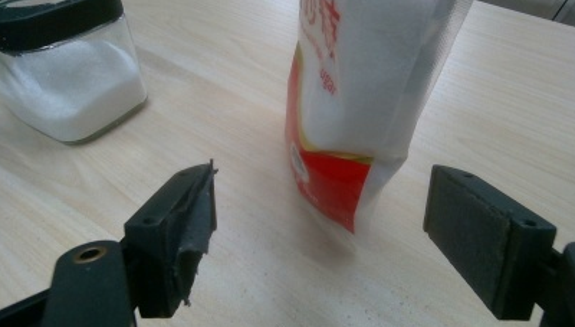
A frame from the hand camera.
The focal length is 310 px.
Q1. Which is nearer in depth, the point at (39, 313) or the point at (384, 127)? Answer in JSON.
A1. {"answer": "point at (39, 313)"}

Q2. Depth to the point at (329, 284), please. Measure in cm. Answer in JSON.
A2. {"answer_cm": 15.5}

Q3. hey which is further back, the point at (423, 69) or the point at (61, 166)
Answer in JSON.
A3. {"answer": "point at (61, 166)"}

